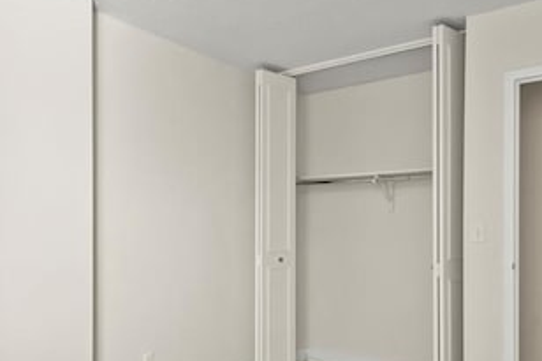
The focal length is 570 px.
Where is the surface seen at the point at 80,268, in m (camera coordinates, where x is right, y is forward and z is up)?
(-1.01, 2.88, -0.47)

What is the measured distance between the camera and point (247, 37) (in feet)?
12.3

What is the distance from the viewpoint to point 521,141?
4079mm

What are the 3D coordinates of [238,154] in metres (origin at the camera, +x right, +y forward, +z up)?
(-0.26, 4.38, 0.19)

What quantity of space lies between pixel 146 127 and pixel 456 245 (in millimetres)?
2052

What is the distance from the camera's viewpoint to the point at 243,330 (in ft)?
14.0

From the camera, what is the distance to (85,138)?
2953 mm

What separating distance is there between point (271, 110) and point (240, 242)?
3.38ft

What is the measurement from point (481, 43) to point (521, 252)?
1.49m

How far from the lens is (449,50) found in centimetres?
354

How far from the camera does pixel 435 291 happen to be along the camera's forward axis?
11.2 ft

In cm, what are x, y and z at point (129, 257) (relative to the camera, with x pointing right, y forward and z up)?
(-89, 341, -48)

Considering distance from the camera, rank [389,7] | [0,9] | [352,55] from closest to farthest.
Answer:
1. [0,9]
2. [389,7]
3. [352,55]

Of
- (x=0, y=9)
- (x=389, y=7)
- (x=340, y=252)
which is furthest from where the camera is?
(x=340, y=252)

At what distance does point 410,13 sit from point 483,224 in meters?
1.26

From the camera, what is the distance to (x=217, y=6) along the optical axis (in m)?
3.22

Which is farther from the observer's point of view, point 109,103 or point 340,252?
point 340,252

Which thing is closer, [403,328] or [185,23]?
[185,23]

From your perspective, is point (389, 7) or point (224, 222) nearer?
point (389, 7)

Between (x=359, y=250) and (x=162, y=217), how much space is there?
1.87 m

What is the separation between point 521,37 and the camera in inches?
130

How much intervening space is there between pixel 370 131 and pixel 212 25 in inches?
71.7

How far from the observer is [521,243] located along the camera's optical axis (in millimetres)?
4033
